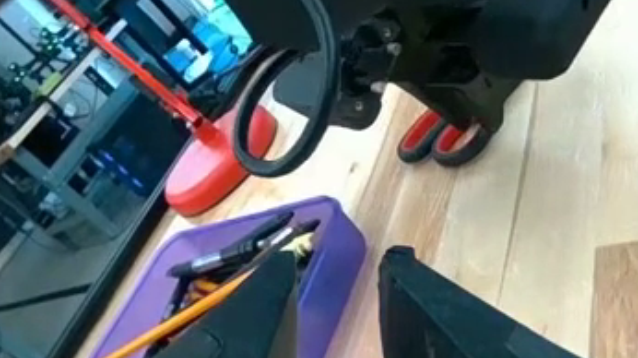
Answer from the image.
The approach depth from the fingertips to the red-handled scissors is about 28.0 cm.
Counting only the direction the gripper points, the pencil is ahead of the jaw tips by 25.4 cm.
The sideways correction needed to align the end effector with the red-handled scissors is 9.0 cm right.
